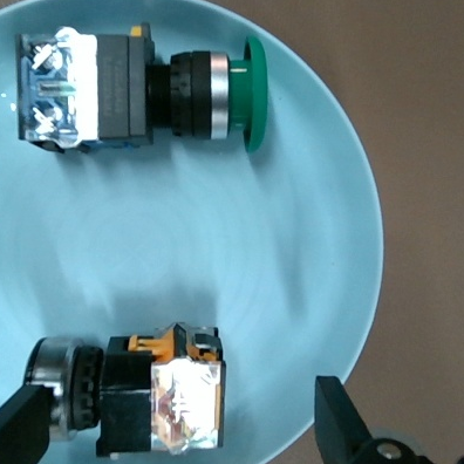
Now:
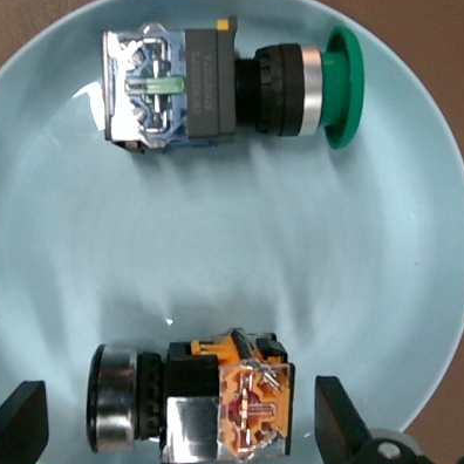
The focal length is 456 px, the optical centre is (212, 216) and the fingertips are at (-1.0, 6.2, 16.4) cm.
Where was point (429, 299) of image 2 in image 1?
[343, 297]
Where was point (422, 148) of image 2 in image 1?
[333, 152]
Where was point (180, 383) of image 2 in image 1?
[112, 379]
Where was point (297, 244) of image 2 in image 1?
[218, 243]
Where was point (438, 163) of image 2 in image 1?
[348, 167]
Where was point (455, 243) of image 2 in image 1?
[365, 245]
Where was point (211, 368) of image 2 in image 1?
[143, 365]
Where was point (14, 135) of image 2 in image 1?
out of view
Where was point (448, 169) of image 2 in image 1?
[358, 173]
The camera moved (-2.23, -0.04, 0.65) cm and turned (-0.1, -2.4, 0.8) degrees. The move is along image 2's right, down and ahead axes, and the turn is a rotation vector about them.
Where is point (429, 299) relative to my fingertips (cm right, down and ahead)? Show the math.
Match in image 1: (343, 297)
Lens distortion: small
With the camera's turn undone = (343, 297) rotated by (0.1, 2.4, -0.8) degrees = (365, 295)
Disparity in x = 365 - 429 = -64 px
Pixels from centre = 365 - 212 = 153 px
Depth = (focal length * move right - pixels from centre * move ahead) / disparity = (456 * (-2.23) - 153 * 0.65) / (-64) = (-1016.88 - 99.45) / (-64) = -1116.33 / (-64) = 17.4 cm
Right of the camera = (x - centre x) * depth / focal length = (429 - 212) * 17.4 / 456 = 8.3 cm
Down from the camera = (y - centre y) * depth / focal length = (299 - 216) * 17.4 / 456 = 3.2 cm
From the fingertips = (right, down, depth) - fingertips = (8.3, 3.2, 17.4) - (-1.0, 6.2, 16.4) = (9.3, -3.0, 1.0) cm
Between the fingers? no
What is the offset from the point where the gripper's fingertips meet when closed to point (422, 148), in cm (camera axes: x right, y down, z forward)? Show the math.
Match in image 1: (333, 152)
Lens distortion: small
With the camera's turn undone = (333, 152) rotated by (0.1, 2.4, -0.8) degrees = (353, 149)
Disparity in x = 353 - 422 = -69 px
Pixels from centre = 353 - 212 = 141 px
Depth = (focal length * move right - pixels from centre * move ahead) / disparity = (456 * (-2.23) - 141 * 0.65) / (-69) = (-1016.88 - 91.65) / (-69) = -1108.53 / (-69) = 16.1 cm
Right of the camera = (x - centre x) * depth / focal length = (422 - 212) * 16.1 / 456 = 7.4 cm
Down from the camera = (y - centre y) * depth / focal length = (148 - 216) * 16.1 / 456 = -2.4 cm
From the fingertips = (right, down, depth) - fingertips = (7.4, -2.4, 16.1) - (-1.0, 6.2, 16.4) = (8.4, -8.6, -0.3) cm
Between the fingers? no
